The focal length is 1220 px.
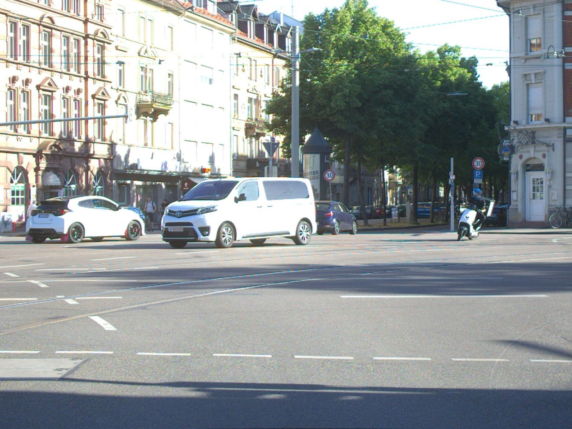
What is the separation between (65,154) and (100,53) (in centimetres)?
776

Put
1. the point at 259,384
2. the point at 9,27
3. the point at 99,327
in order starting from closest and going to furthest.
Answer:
the point at 259,384
the point at 99,327
the point at 9,27

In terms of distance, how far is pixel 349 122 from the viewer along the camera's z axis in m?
67.6

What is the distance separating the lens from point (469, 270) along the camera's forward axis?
73.8 feet

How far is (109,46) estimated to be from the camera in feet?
247

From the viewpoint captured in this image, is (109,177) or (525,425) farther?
(109,177)

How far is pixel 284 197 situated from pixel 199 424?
83.5 ft

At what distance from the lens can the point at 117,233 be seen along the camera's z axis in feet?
125

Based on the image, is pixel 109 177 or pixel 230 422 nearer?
pixel 230 422

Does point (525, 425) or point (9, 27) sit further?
point (9, 27)

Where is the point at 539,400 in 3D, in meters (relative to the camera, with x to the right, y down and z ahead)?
(1.86, 1.35, 8.95)

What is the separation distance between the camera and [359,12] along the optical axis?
6944cm

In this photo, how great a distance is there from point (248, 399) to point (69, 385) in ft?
4.41

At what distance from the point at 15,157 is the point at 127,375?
2201 inches

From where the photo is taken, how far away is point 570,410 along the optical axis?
863 cm

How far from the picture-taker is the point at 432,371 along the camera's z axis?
10318mm

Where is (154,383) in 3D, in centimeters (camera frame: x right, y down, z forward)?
(-100, 128, 934)

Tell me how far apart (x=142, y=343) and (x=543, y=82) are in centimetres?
4969

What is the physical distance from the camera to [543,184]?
194ft

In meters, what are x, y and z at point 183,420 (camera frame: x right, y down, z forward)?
(-0.66, 1.33, 7.93)

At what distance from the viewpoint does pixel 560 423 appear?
818 cm

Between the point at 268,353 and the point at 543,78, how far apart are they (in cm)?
4966

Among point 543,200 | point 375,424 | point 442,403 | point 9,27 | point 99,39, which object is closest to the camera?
point 375,424
